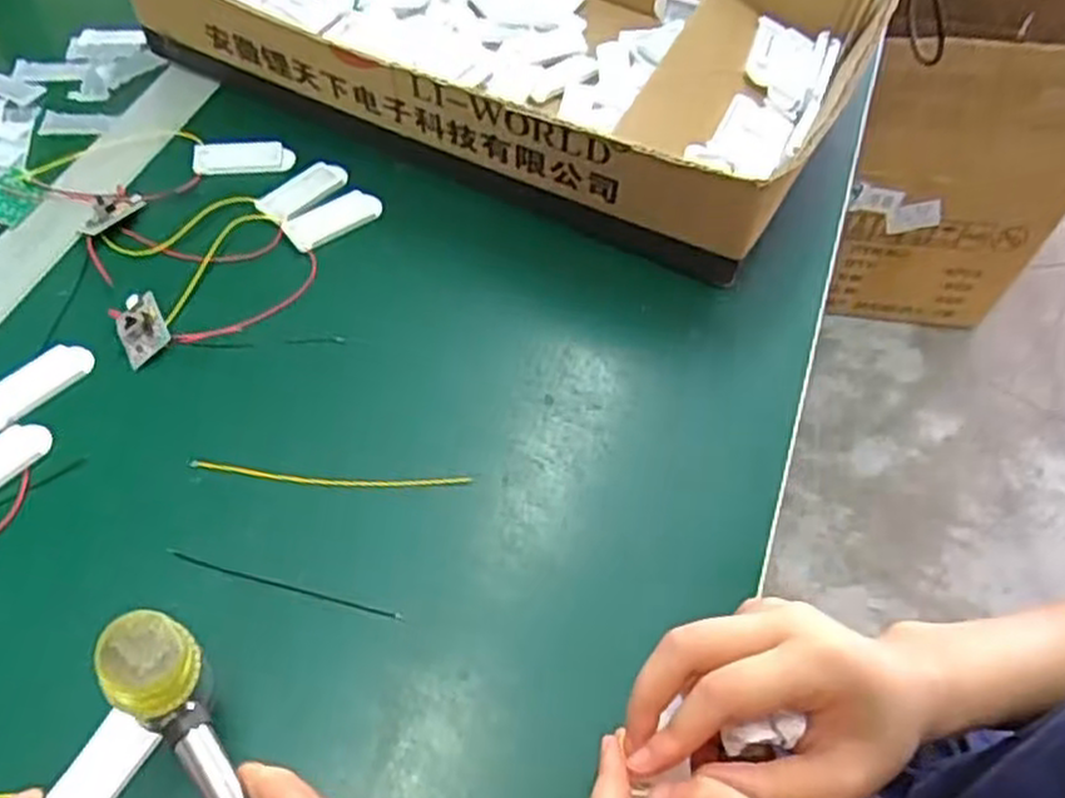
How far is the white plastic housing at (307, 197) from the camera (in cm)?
50.3
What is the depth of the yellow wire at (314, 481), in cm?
39.9
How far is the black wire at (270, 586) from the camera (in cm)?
37.2
